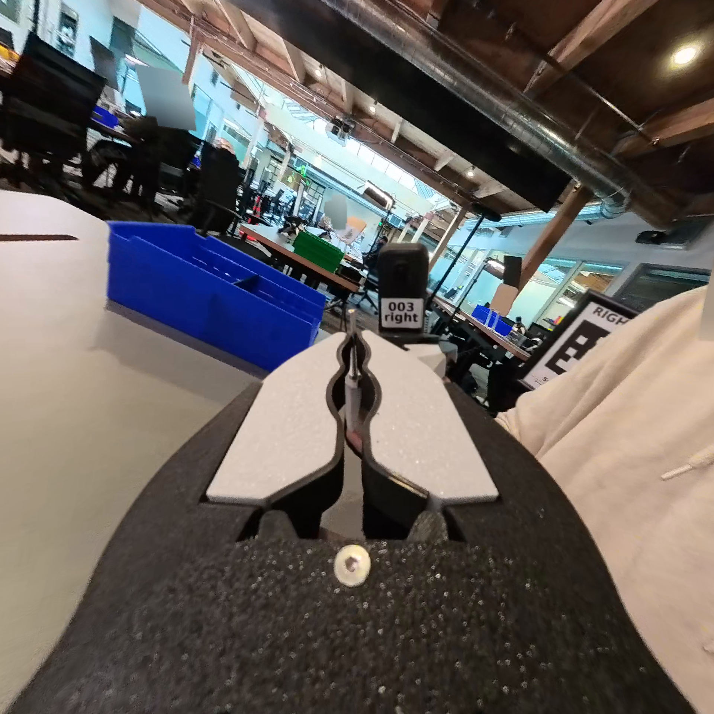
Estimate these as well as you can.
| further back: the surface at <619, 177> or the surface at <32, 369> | the surface at <619, 177> |
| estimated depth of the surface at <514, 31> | 2.7 m |
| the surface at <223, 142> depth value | 4.4 m |
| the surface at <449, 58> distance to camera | 2.9 m |
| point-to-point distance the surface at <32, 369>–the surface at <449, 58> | 4.1 m |
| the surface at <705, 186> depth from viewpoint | 3.3 m |
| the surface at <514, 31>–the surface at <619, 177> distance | 1.9 m |
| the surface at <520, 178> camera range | 3.9 m |
